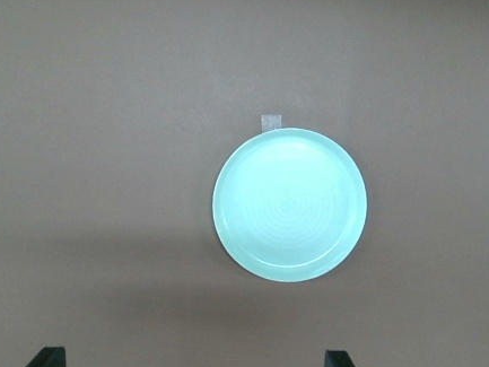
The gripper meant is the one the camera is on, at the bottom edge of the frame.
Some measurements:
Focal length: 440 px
The gripper is lined up with the green plate at (288,202) once it moves 89 mm to the right and 18 mm up.
